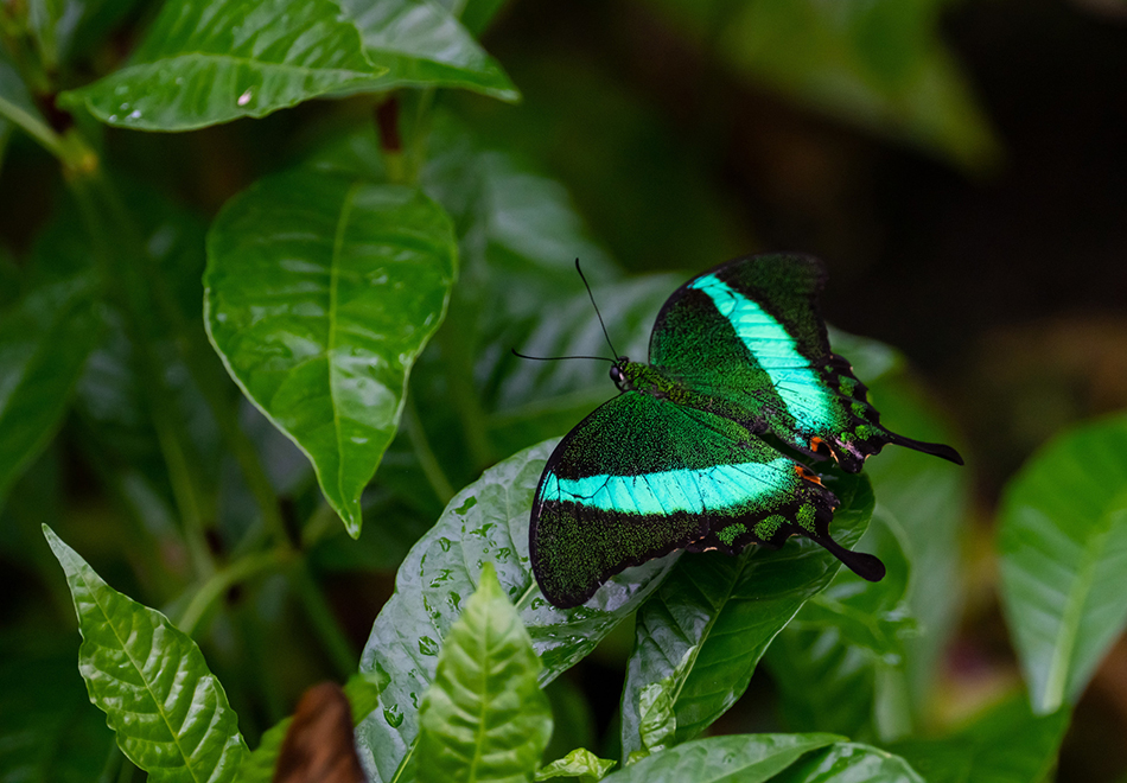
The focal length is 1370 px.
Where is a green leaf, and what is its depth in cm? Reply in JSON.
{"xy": [329, 311], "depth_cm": 30.1}
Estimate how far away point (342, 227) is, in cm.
32.5
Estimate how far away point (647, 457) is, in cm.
29.8
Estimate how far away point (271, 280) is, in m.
0.306
